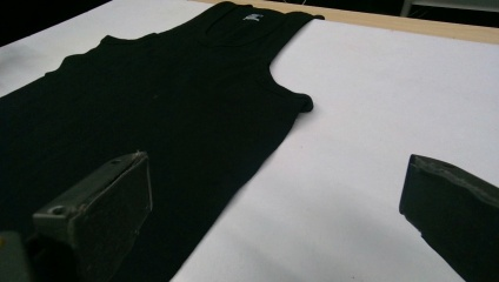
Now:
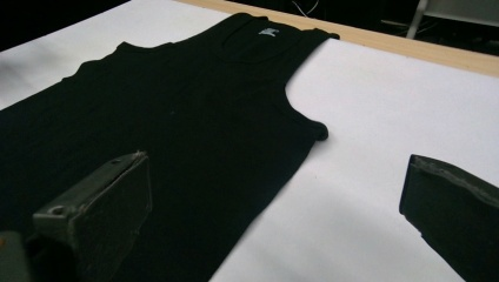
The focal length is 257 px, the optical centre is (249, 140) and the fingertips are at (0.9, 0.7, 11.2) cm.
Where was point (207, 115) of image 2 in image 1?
[191, 96]
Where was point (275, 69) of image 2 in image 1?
[260, 50]
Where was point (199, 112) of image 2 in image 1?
[182, 94]
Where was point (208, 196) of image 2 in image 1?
[192, 171]
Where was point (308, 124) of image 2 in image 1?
[293, 97]
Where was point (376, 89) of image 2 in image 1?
[361, 61]
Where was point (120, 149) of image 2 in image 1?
[103, 134]
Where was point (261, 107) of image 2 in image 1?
[245, 85]
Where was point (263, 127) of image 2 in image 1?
[246, 103]
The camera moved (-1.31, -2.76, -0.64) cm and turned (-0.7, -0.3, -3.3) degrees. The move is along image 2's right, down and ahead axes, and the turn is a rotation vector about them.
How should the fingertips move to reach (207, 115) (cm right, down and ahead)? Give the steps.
Same point in image 1: (191, 96)
Lens distortion: small
Corrected for the turn = (191, 96) rotated by (0.7, 0.3, 3.3) degrees = (195, 90)
Disparity in y = 90 - 115 = -25 px
Pixels from centre = 90 - 140 = -50 px
Depth = (focal length * move down - pixels from centre * move ahead) / disparity = (257 * (-2.76) - (-50) * (-0.64)) / (-25) = (-709.32 - 32) / (-25) = -741.32 / (-25) = 29.7 cm
Right of the camera = (x - centre x) * depth / focal length = (207 - 249) * 29.7 / 257 = -4.9 cm
Down from the camera = (y - centre y) * depth / focal length = (115 - 140) * 29.7 / 257 = -2.9 cm
From the fingertips = (right, down, depth) - fingertips = (-4.9, -2.9, 29.7) - (0.9, 0.7, 11.2) = (-5.8, -3.6, 18.5) cm
If I closed now, would that point be between the fingertips? no
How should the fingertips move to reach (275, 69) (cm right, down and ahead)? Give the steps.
Same point in image 1: (260, 50)
Lens distortion: small
Corrected for the turn = (260, 50) rotated by (0.7, 0.3, 3.3) degrees = (267, 47)
Disparity in y = 47 - 69 = -22 px
Pixels from centre = 47 - 140 = -93 px
Depth = (focal length * move down - pixels from centre * move ahead) / disparity = (257 * (-2.76) - (-93) * (-0.64)) / (-22) = (-709.32 - 59.52) / (-22) = -768.84 / (-22) = 34.9 cm
Right of the camera ~ 3.7 cm
Down from the camera ~ -9.7 cm
From the fingertips = (right, down, depth) - fingertips = (3.7, -9.7, 34.9) - (0.9, 0.7, 11.2) = (2.8, -10.4, 23.7) cm
If I closed now, would that point be between the fingertips? no
